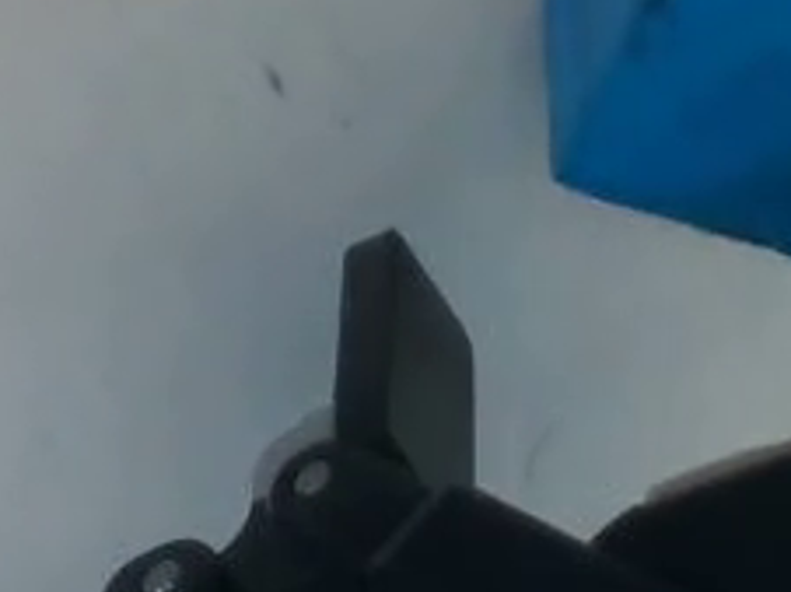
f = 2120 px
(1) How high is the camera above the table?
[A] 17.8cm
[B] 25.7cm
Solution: [B] 25.7cm
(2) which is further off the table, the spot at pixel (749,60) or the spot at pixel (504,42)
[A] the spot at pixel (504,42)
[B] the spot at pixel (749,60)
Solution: [B] the spot at pixel (749,60)
